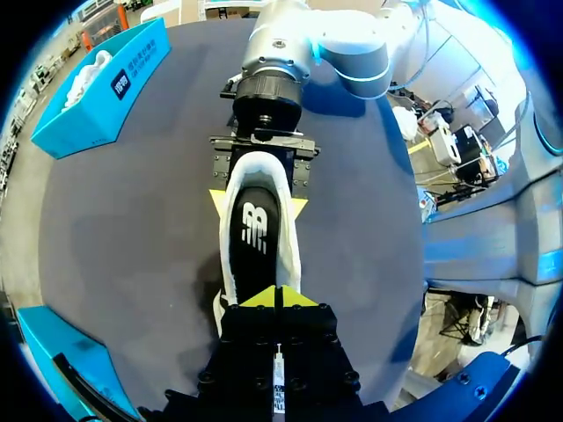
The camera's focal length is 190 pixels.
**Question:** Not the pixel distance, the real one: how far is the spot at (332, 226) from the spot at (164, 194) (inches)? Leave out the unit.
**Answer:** 10.4

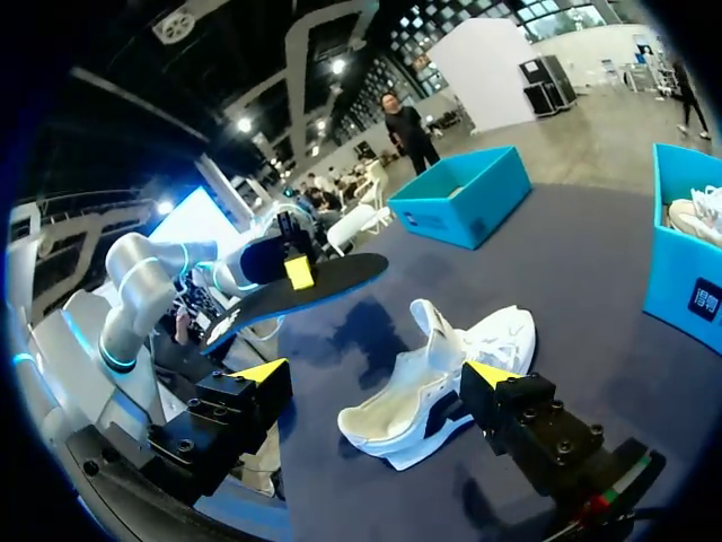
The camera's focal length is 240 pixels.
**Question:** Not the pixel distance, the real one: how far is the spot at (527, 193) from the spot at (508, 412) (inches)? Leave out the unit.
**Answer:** 26.8

